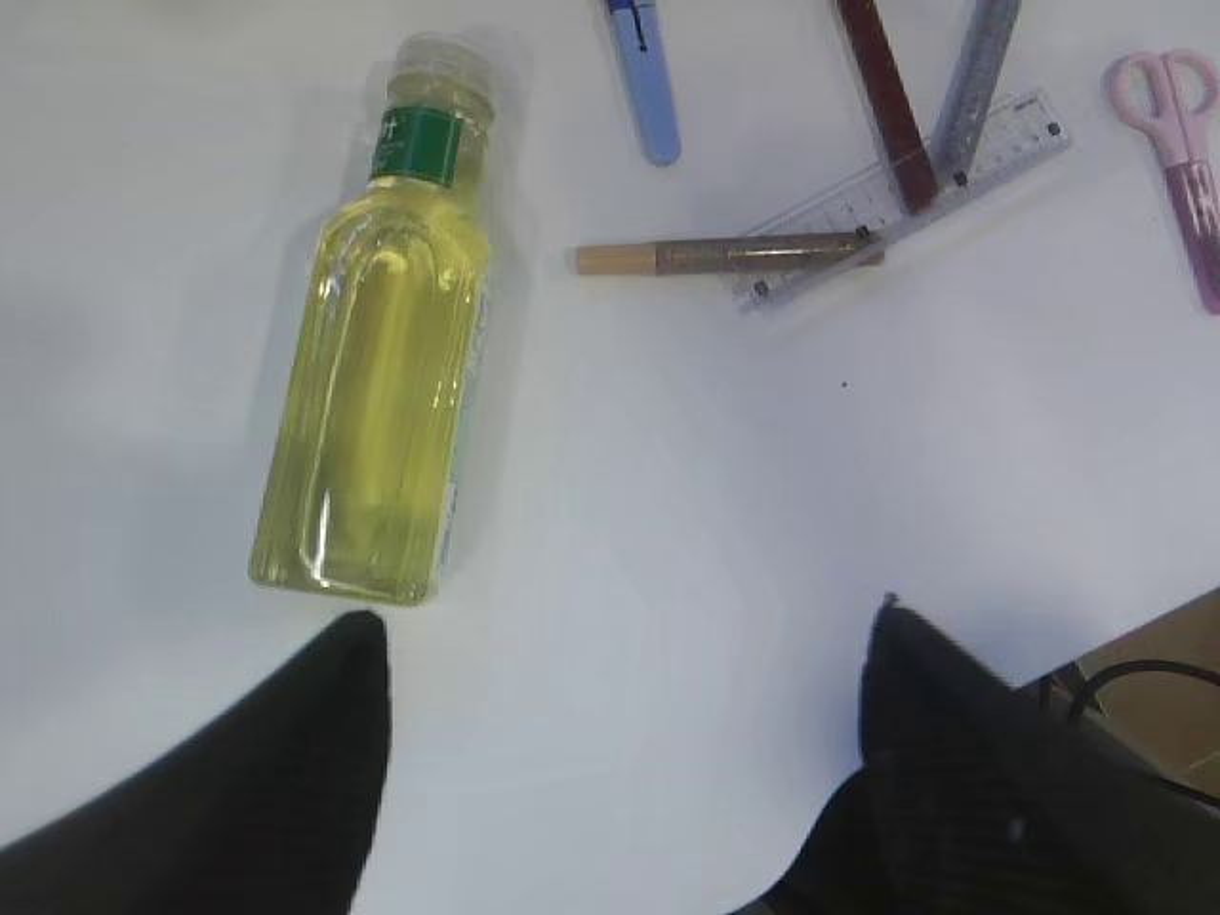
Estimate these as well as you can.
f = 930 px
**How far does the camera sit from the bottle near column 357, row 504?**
About 0.306m.

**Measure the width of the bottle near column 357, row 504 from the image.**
About 0.058m.

